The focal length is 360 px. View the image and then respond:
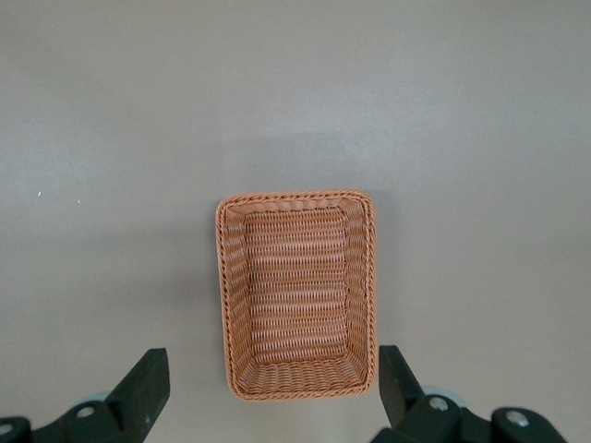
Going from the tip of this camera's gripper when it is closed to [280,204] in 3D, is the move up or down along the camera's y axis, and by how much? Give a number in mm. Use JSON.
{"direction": "up", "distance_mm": 90}

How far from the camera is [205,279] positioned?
0.618 meters

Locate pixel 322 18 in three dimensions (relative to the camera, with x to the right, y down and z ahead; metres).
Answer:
(0.040, -0.325, 0.564)

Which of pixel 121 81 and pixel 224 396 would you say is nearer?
pixel 121 81

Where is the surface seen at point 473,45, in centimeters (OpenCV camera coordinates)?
(28.4, -28.7, 57.2)

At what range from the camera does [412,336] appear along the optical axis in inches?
25.07

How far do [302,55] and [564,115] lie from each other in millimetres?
445

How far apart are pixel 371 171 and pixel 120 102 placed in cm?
42.7

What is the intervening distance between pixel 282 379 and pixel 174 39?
58.9cm

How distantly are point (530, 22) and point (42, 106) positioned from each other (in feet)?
2.631

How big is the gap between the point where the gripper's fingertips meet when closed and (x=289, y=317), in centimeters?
47.3

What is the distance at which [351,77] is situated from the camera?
577 millimetres

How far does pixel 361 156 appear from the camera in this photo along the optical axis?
595 millimetres

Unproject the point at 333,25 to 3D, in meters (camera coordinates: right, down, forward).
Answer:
(0.058, -0.315, 0.566)

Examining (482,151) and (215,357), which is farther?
(215,357)

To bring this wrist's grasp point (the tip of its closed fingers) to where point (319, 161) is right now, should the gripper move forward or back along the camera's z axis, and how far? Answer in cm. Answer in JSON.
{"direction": "forward", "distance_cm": 43.1}

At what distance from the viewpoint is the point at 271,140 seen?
1.936 ft

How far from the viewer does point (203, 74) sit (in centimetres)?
57.4

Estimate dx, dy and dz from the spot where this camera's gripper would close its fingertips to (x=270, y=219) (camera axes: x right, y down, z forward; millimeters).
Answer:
(-36, -66, 438)

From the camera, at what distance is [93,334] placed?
2.063 feet

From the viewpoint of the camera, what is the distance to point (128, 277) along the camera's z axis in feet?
2.023

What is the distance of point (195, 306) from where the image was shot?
62.4 centimetres

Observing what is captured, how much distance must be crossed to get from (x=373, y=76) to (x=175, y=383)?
0.633 meters

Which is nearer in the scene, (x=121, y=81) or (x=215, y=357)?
(x=121, y=81)

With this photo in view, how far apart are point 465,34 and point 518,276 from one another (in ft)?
1.373
